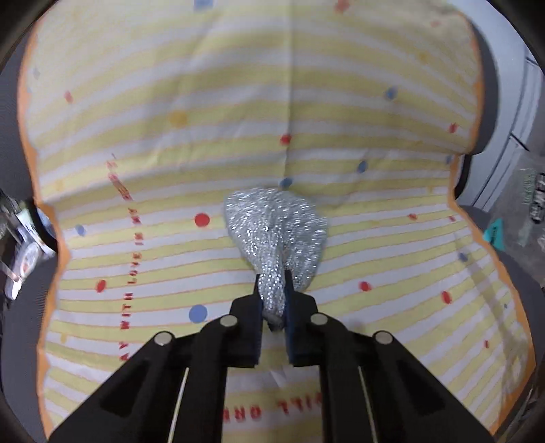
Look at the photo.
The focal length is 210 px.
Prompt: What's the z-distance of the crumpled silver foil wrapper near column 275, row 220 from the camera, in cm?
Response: 14.7 cm

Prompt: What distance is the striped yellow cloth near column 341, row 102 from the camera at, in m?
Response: 0.133 m

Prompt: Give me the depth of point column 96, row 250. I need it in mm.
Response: 177 mm

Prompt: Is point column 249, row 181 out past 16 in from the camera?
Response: no

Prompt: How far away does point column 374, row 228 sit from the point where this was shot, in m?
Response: 0.205 m

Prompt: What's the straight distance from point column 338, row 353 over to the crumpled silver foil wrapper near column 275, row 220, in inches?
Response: 4.0 in

